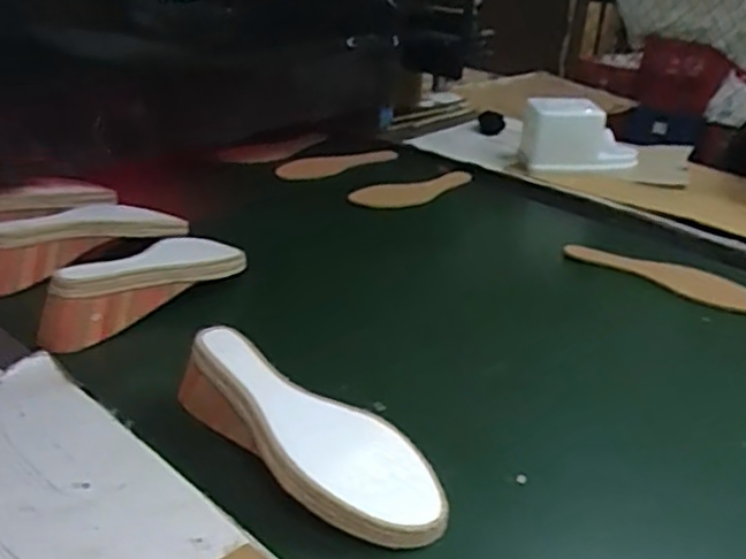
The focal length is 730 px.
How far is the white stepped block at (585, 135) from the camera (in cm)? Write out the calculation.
Opposite edges: (519, 151), (637, 151)
Real span: about 19.4 cm
Span in pixels = 637 - 519 = 118 px
Distance from the camera = focal length * real span / span in pixels = 730 * 19.4 / 118 = 120.0 cm
